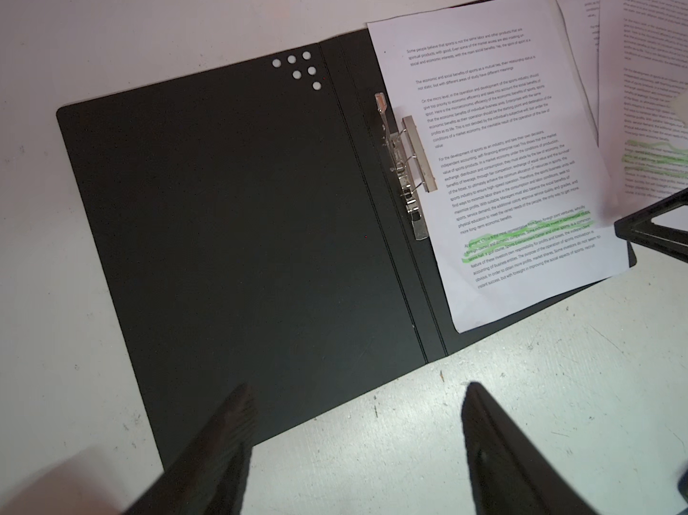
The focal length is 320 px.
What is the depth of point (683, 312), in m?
0.349
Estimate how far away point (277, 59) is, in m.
0.309
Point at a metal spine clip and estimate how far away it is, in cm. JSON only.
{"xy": [407, 161], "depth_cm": 31.6}
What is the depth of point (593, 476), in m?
0.315
